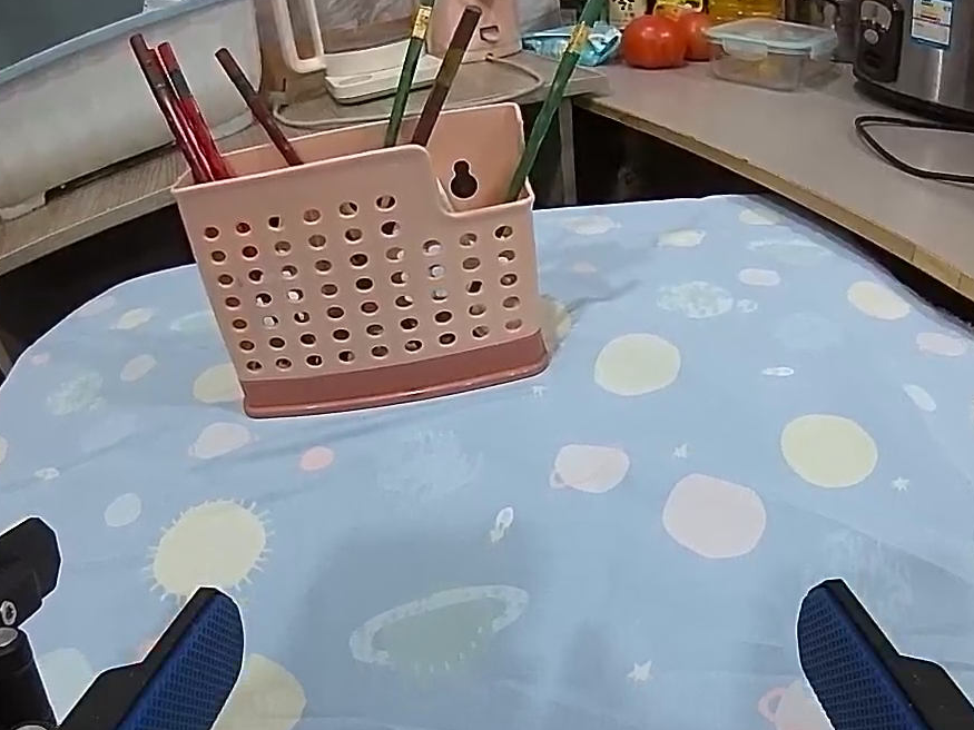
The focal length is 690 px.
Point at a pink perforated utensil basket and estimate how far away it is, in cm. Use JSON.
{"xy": [372, 275], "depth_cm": 34.9}
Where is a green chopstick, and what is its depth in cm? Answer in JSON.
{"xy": [545, 119], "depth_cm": 35.8}
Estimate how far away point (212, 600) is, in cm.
9.2
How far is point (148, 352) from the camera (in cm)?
46.7
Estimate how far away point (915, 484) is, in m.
0.304
